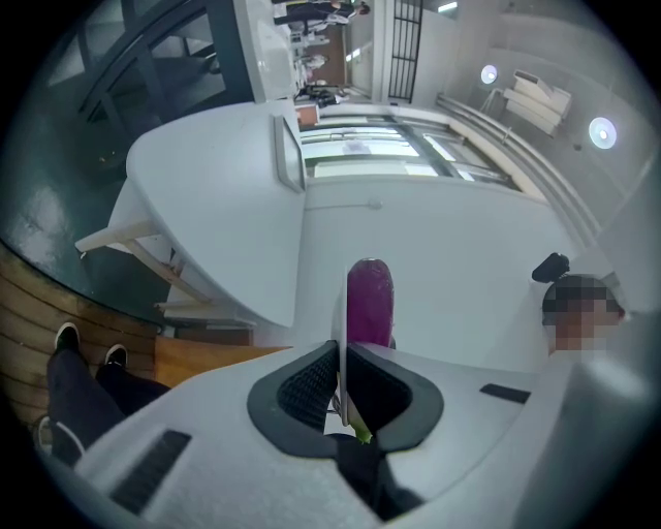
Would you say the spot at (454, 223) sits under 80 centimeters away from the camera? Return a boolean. false
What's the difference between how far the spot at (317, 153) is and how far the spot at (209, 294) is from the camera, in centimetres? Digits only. 155.1
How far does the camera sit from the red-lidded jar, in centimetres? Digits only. not in frame
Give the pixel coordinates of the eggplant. (371, 301)
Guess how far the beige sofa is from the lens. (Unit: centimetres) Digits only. can't see any beige sofa
